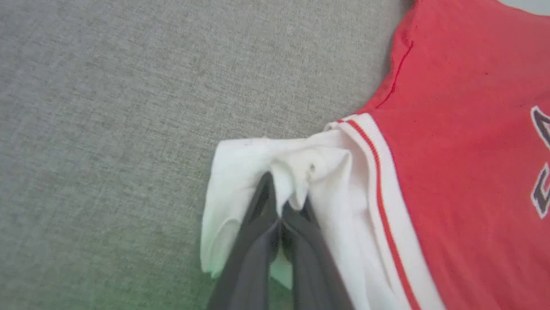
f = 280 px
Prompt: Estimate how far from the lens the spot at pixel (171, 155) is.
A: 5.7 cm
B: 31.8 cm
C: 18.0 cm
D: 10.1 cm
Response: D

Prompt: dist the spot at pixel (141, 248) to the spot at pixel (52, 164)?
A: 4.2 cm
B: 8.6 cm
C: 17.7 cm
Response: A

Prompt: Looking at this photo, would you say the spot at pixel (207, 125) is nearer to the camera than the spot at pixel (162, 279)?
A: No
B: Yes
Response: A

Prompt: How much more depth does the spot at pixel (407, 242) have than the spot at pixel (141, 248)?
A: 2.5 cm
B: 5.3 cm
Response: A

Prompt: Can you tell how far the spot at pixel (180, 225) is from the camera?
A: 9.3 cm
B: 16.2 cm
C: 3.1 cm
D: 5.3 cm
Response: A

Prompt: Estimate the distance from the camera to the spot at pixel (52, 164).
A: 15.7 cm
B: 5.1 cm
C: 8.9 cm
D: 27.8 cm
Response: C

